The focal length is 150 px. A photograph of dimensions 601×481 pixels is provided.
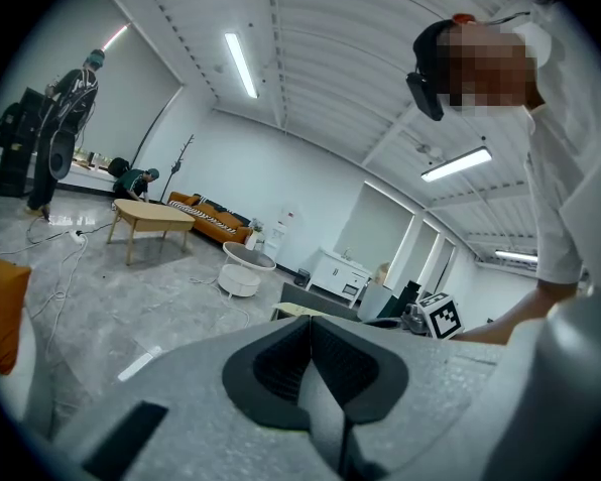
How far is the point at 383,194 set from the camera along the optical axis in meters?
3.254

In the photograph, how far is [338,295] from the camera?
2.882 meters

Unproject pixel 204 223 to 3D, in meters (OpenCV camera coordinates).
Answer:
(-1.752, -0.312, 2.535)

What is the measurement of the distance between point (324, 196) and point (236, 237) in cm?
198.6

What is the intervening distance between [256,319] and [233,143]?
3.681 meters

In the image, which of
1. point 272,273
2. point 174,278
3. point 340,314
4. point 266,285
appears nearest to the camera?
point 340,314

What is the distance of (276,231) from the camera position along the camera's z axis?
9.427 ft

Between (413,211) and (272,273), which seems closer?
(272,273)

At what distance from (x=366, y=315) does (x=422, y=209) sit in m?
4.210

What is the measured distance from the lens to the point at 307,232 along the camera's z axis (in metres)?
3.289

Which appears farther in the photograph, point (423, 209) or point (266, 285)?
point (423, 209)

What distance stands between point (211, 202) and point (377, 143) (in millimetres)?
3501

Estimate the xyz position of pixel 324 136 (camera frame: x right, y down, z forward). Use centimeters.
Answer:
(48.8, -225.4, 290.3)

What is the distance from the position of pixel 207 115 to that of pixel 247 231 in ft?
11.109

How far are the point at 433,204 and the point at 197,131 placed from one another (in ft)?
20.102

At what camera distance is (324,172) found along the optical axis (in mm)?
3183

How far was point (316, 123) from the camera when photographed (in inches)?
102.25

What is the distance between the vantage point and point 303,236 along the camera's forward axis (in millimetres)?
3293

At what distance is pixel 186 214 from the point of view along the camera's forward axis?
5.985ft

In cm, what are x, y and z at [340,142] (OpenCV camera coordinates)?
(82.5, -209.2, 285.6)

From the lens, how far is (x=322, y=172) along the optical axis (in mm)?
3185

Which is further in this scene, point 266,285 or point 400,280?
point 400,280

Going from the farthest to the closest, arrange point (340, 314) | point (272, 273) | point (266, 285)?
point (272, 273) → point (266, 285) → point (340, 314)
